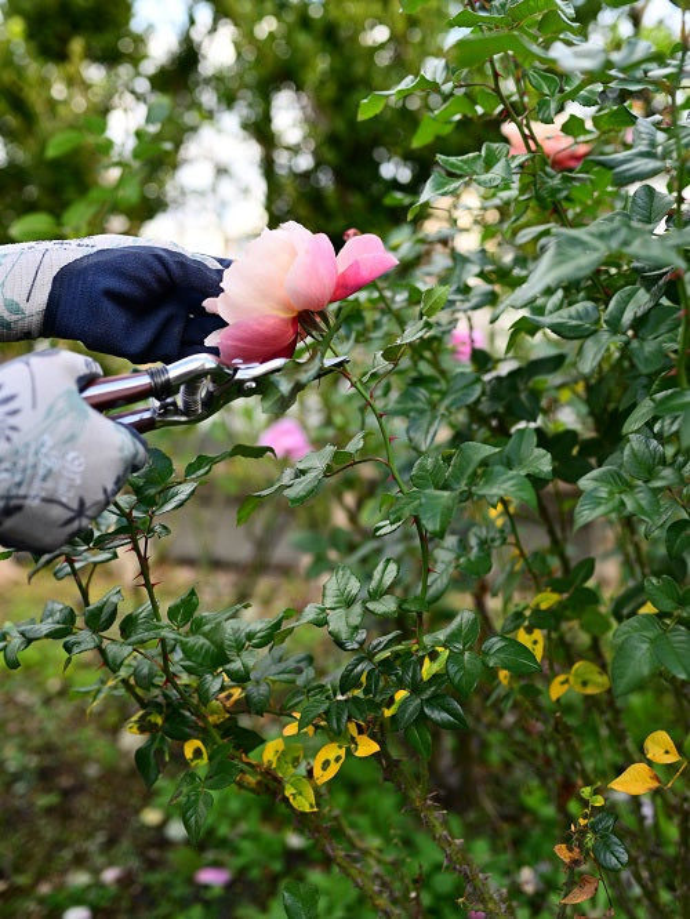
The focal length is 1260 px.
(1) In the real world, how wide is the pale pink petal at pixel (258, 279) in millimetres? No need to be exact. Leave out the unit.
Solution: 49
(2) How far from the thorny stem at pixel (158, 616) is the rose petal at pixel (312, 273) in millimetres? No need to be exact. Leave out the unit.
Solution: 221
(3) What's the 3D distance the pink rose at pixel (287, 289) to the pruning shears at pixel (184, 389) in millimetres? No need to be exact. Leave out the unit.
Solution: 67
(4) How far is the pale pink petal at pixel (258, 279) from where the picture was taken in millimetres? No need to be exact. Leave out the unit.
Solution: 586
(5) Can you measure the green leaf at pixel (509, 656) to the pale pink petal at pixel (258, 279) in millimetres? No need to be exact. Leave out the unit.
Solution: 227
